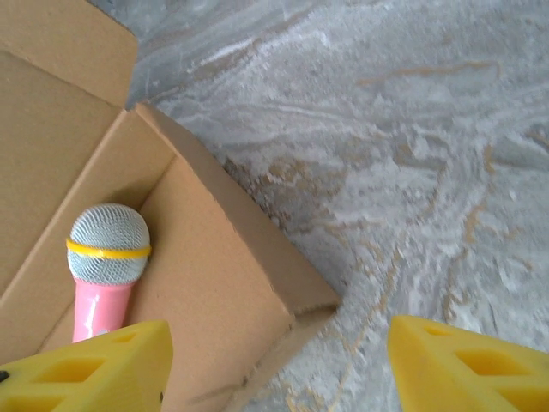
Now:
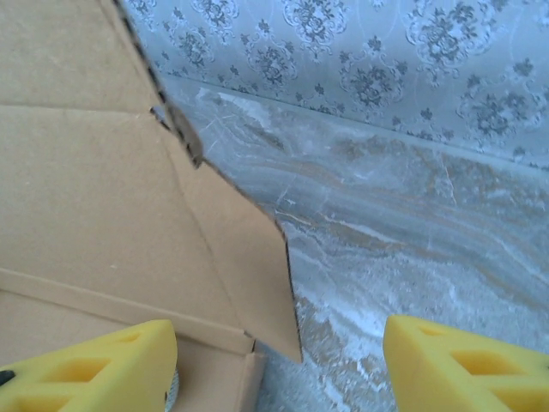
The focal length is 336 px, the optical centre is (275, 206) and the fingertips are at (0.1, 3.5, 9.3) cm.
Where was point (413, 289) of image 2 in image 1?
[287, 68]
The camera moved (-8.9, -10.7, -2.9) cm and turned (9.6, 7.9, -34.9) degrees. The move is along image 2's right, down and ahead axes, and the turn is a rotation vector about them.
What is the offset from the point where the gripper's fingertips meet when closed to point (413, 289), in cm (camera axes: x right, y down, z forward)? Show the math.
In image 1: (287, 68)
Lens distortion: small
Corrected for the turn = (287, 68) rotated by (-9.6, -7.9, 34.9) degrees = (300, 144)
Shift in y = 144 - 289 = -145 px
Pixels from centre = 144 - 206 = -62 px
Depth = (focal length * move down - pixels from centre * move ahead) / shift = (336 * (-10.7) - (-62) * (-2.9)) / (-145) = (-3595.2 - 179.8) / (-145) = -3775 / (-145) = 26.0 cm
Right of the camera = (x - centre x) * depth / focal length = (413 - 275) * 26.0 / 336 = 10.7 cm
Down from the camera = (y - centre y) * depth / focal length = (289 - 206) * 26.0 / 336 = 6.4 cm
From the fingertips = (right, down, depth) - fingertips = (10.7, 6.4, 26.0) - (0.1, 3.5, 9.3) = (10.6, 2.9, 16.7) cm
Is that point where the fingertips would close? no
